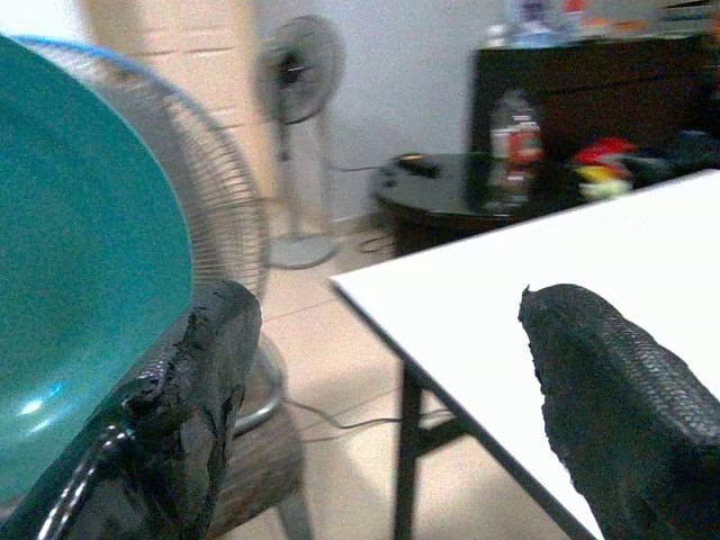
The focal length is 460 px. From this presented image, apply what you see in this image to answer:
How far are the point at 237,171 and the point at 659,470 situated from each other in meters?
0.543

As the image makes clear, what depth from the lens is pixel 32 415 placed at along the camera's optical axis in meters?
0.213

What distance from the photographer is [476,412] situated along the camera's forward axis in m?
0.317

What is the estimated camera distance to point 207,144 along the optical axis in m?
0.532

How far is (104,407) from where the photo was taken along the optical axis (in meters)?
0.060

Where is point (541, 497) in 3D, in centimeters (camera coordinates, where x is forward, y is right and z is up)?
(26.5, 10.6, -13.6)

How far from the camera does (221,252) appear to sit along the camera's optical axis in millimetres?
561

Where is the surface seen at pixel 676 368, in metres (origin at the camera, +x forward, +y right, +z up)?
(0.064, 0.045, -0.015)

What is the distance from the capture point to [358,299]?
1.493 ft

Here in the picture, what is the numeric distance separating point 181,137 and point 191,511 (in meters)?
0.517

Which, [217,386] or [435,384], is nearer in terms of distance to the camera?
[217,386]

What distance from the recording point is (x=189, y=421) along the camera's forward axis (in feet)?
0.209

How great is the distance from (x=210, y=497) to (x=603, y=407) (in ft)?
0.202

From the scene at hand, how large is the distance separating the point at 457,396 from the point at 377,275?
0.631ft

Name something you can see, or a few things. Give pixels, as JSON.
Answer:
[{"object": "bottle", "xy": [516, 135]}]

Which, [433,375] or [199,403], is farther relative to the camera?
[433,375]

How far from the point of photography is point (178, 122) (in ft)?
1.684

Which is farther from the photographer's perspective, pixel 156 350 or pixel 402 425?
pixel 402 425
